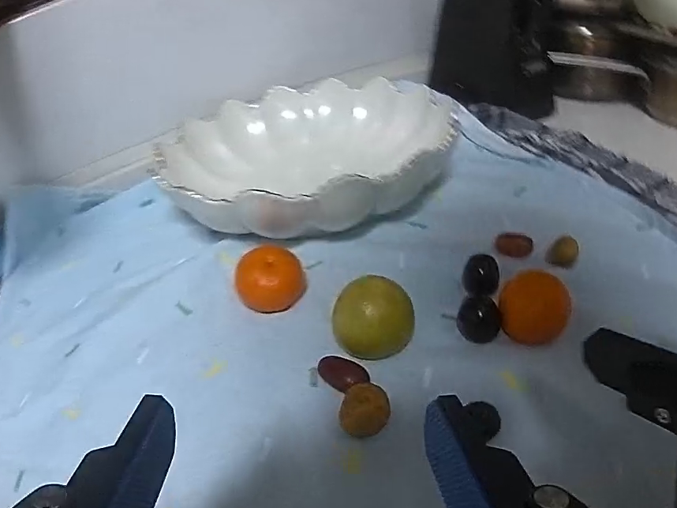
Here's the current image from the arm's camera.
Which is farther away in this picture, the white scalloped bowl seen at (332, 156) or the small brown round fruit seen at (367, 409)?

The white scalloped bowl.

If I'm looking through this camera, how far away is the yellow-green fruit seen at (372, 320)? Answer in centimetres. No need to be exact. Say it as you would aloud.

Twenty-six centimetres.

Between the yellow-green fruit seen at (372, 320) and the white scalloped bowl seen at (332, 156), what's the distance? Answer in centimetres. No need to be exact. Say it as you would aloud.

Twenty-eight centimetres.

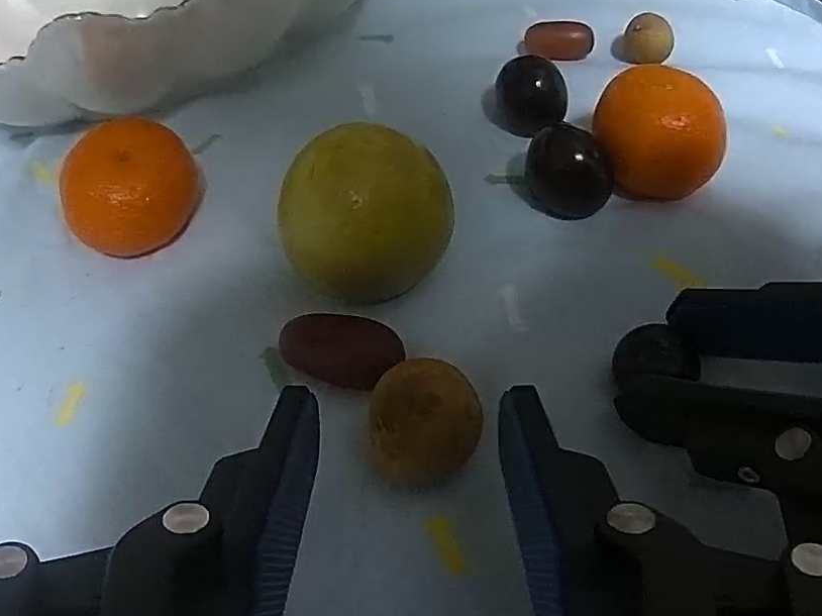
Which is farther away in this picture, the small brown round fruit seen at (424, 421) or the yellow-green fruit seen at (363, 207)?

The yellow-green fruit.

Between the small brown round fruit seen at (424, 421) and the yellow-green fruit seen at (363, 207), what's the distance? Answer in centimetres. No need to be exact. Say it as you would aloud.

Five centimetres.

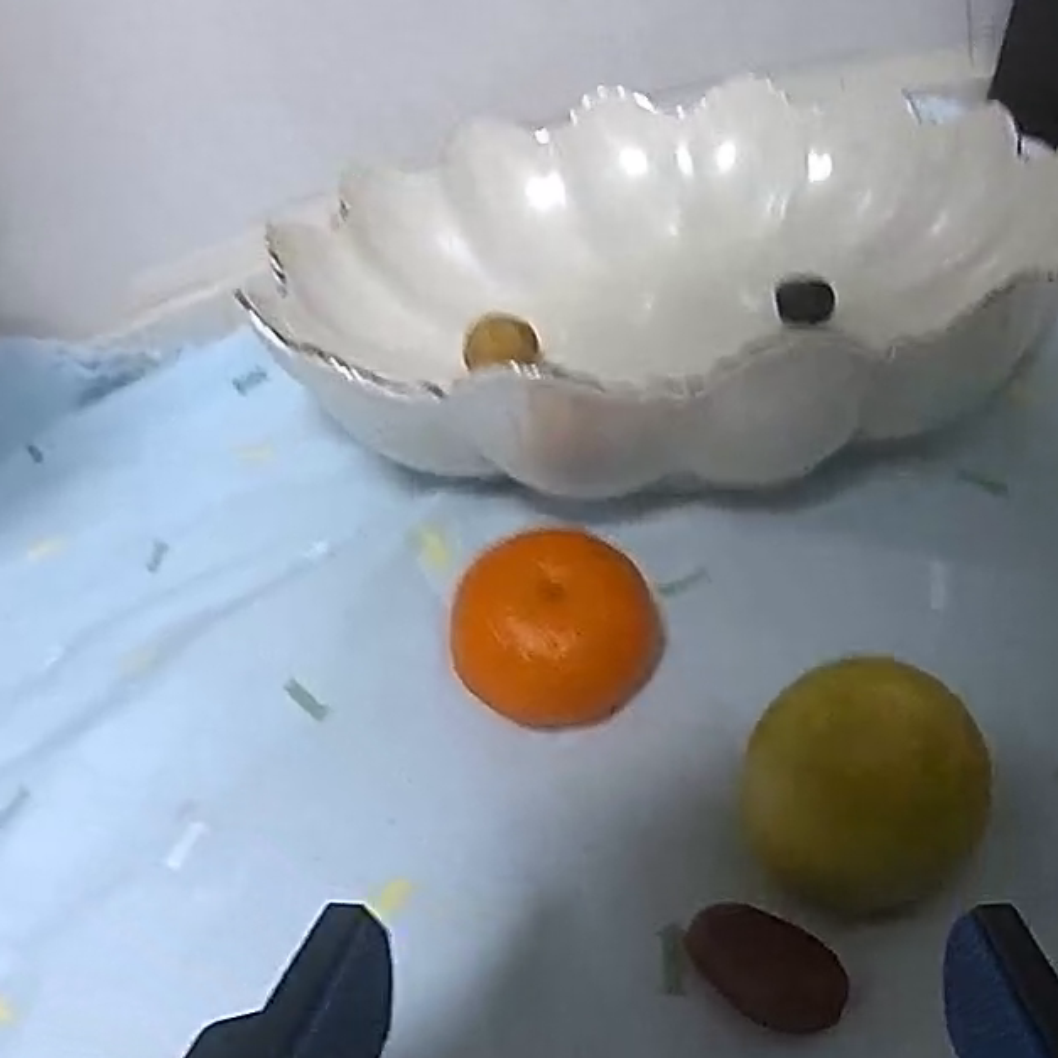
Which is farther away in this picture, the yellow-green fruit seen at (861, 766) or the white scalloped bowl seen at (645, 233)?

The white scalloped bowl.

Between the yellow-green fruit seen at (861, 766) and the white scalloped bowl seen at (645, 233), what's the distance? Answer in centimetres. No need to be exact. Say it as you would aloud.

Thirty-two centimetres.

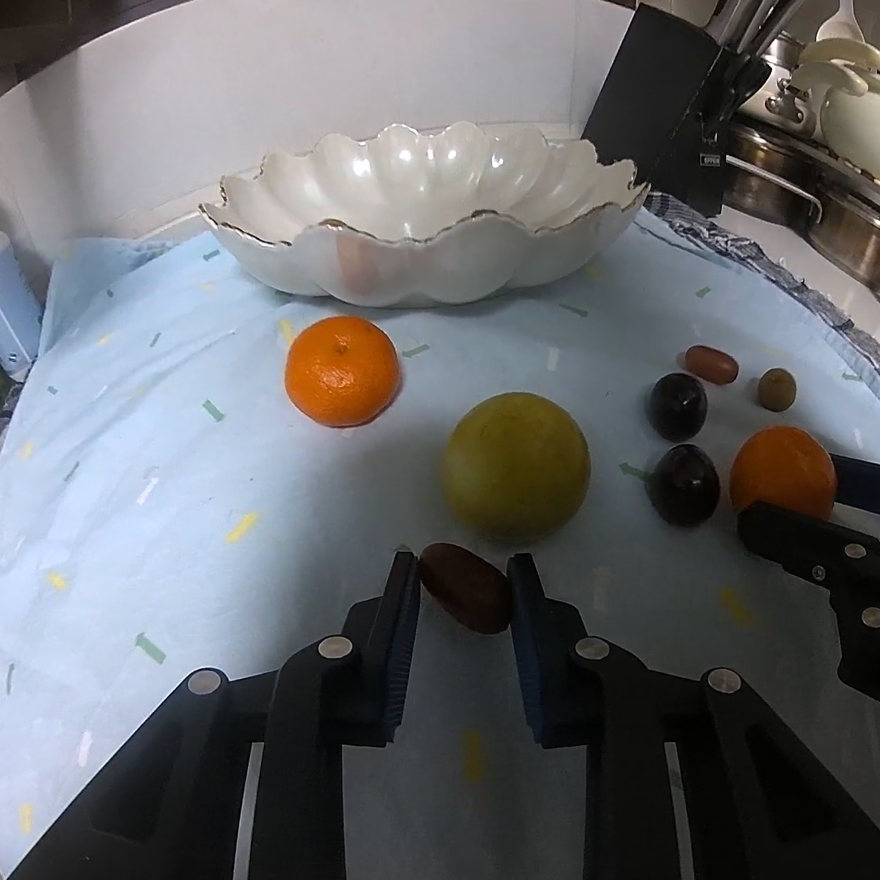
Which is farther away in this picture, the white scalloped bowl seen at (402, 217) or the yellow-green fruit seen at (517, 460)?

The white scalloped bowl.

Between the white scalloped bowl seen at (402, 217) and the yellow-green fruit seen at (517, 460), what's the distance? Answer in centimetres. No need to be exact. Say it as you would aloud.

Twenty-seven centimetres.

